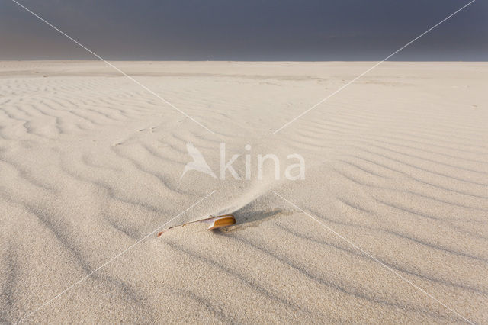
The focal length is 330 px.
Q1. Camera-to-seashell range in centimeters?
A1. Around 55.7 centimeters.

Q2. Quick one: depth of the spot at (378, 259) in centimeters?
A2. The depth is 48.4 centimeters.

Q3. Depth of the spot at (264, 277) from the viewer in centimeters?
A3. It's 45.5 centimeters away.

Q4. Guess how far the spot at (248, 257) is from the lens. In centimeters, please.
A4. Estimated at 49.0 centimeters.

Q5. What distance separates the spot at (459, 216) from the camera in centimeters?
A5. I'd estimate 58.0 centimeters.

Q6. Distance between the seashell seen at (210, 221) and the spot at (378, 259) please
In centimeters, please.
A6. Roughly 26.5 centimeters.

